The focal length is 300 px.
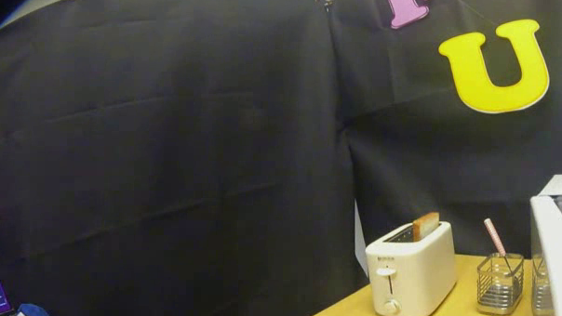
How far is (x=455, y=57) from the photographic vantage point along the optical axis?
74.0 cm

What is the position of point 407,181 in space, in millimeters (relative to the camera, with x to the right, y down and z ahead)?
(383, 74, 878)

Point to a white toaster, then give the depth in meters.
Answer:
(410, 269), 0.421 meters

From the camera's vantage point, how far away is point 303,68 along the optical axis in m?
1.032

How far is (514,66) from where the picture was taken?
0.590 m

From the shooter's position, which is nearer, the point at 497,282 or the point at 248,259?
the point at 497,282

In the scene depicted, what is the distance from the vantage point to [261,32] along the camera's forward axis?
986 millimetres

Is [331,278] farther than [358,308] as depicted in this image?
Yes

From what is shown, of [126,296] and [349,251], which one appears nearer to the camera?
[126,296]

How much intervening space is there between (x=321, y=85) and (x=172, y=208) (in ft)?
2.168

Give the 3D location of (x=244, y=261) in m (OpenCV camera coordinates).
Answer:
(-0.112, 0.320, 0.802)

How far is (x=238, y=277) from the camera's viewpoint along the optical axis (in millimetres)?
782

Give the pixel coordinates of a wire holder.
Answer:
[500, 282]

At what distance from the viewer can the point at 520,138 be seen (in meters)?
0.579

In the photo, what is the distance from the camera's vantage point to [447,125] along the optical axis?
2.499 ft

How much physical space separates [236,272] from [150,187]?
35.6cm

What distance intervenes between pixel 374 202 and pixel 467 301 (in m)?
0.564

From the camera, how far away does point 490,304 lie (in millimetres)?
367

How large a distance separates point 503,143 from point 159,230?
0.904 meters
